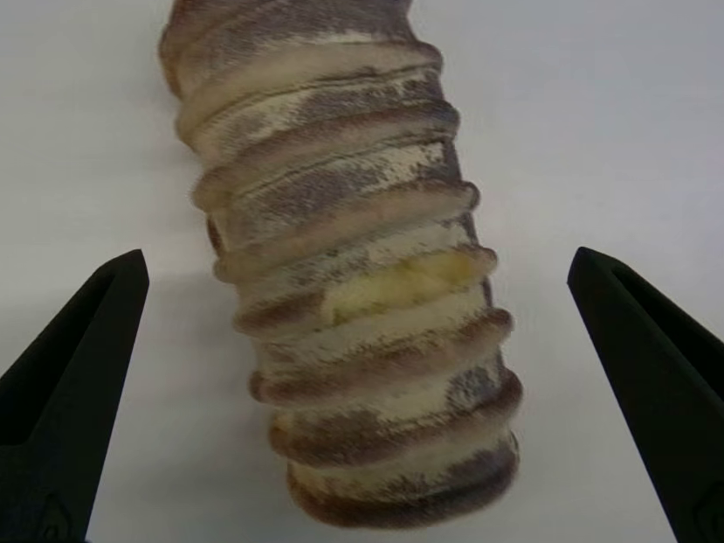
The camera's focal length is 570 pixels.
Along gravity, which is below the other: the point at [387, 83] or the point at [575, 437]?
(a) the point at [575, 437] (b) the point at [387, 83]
(a) the point at [575, 437]

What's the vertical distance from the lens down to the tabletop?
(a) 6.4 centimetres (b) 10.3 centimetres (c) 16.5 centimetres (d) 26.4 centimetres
(c) 16.5 centimetres

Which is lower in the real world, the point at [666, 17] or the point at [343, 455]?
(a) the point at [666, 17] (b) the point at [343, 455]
(a) the point at [666, 17]

